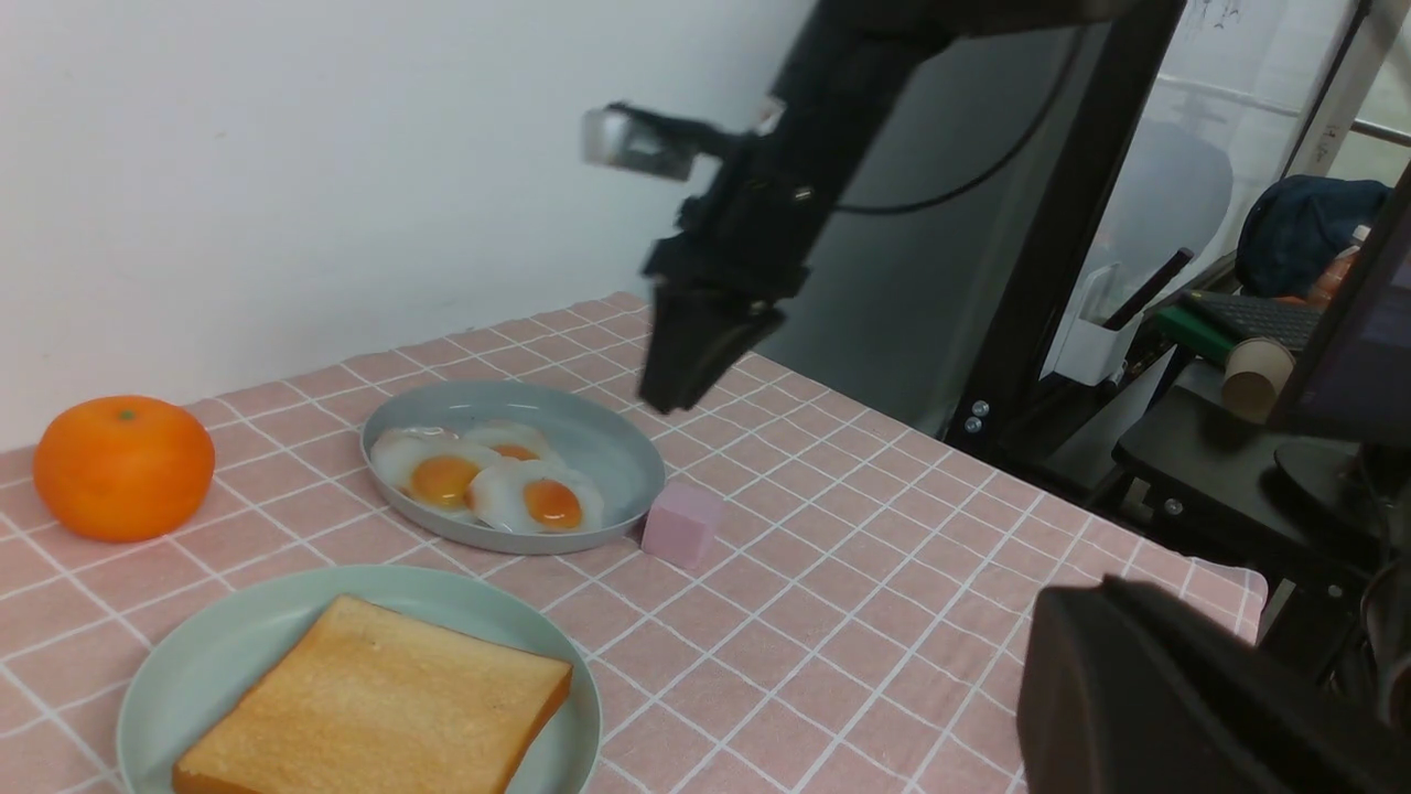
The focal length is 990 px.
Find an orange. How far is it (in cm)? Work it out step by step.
Location: (125, 453)
Edges: (124, 396), (124, 540)
Apparent size = 540 - 396 = 144 px
True size ≈ 7.0 cm
Distance = focal length * true size / apparent size = 990 * 7.0 / 144 = 48.1 cm
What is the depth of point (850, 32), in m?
0.442
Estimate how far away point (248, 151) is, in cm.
58.9
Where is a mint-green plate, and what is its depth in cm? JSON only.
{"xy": [207, 663], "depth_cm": 43.0}
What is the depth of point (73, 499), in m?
0.462
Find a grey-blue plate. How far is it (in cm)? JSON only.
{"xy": [600, 442], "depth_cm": 68.5}
